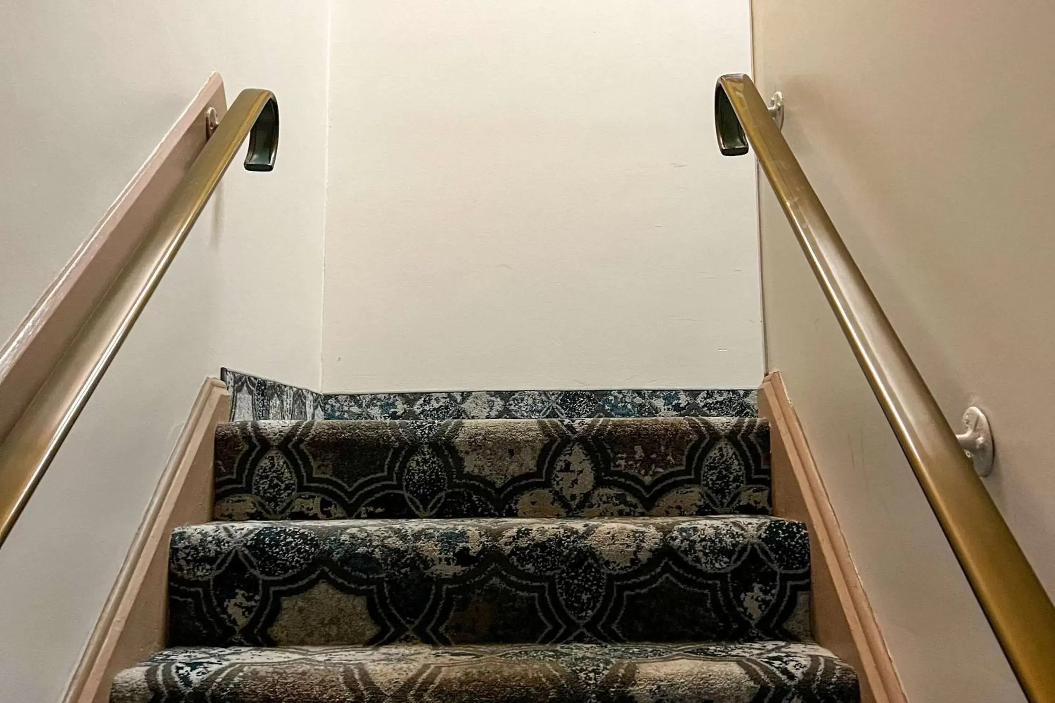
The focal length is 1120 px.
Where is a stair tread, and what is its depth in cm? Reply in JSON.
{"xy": [491, 579], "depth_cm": 161.5}
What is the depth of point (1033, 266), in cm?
113.0
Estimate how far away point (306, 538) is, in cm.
163.8
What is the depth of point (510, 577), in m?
1.615
